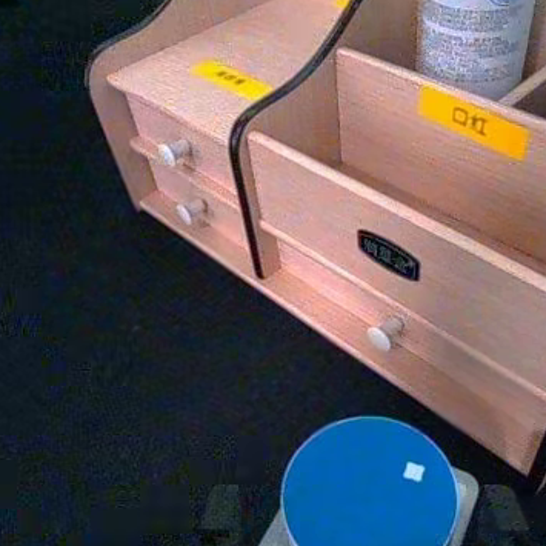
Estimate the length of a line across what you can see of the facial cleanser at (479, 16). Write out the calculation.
True size ≈ 4.4 cm
Opposite edges: (421, 10), (531, 22)
Size in pixels = √((531 - 421)² + (22 - 10)²) = 111 px
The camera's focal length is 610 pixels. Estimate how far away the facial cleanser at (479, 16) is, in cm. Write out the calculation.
Distance = focal length · true size / size in pixels = 610 · 4.4 / 111 = 24.2 cm
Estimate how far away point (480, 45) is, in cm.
23.7
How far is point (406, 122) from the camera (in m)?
0.263
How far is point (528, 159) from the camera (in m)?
0.230
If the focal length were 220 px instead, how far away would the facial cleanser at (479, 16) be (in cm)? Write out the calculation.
Distance = focal length · true size / size in pixels = 220 · 4.4 / 111 = 8.7 cm
